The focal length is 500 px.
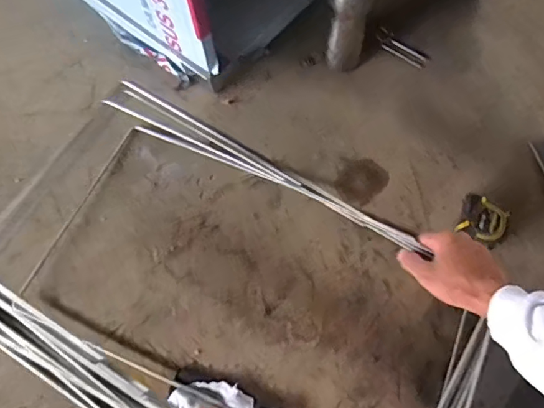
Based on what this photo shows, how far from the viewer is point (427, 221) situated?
2.375 feet

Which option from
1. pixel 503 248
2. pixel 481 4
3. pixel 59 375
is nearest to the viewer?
pixel 59 375

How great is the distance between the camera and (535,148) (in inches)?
29.88

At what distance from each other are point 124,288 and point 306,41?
1.556 ft

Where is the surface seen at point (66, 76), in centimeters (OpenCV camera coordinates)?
(-33.4, -21.1, 82.6)

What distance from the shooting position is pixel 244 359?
66.0 centimetres

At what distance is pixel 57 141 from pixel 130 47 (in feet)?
0.632

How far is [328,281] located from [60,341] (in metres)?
0.338

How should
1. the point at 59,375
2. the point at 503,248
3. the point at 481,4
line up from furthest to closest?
1. the point at 481,4
2. the point at 503,248
3. the point at 59,375

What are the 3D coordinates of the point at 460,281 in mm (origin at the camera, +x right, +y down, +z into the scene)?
(205, 83, 530)

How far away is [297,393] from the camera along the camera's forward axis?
25.43 inches

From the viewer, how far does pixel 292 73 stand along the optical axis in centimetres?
81.6

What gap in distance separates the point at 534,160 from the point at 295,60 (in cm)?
42.1

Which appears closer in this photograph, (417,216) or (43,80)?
(417,216)

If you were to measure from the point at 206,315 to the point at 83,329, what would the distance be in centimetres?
15.6

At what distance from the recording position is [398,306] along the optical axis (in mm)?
686

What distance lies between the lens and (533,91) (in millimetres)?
786

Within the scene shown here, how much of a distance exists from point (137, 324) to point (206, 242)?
13.8 cm

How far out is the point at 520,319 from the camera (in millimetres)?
472

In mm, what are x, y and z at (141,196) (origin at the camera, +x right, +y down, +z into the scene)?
(-187, -13, 738)

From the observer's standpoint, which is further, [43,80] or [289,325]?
[43,80]

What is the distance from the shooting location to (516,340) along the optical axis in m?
0.479

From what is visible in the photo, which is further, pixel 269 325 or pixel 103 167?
pixel 103 167
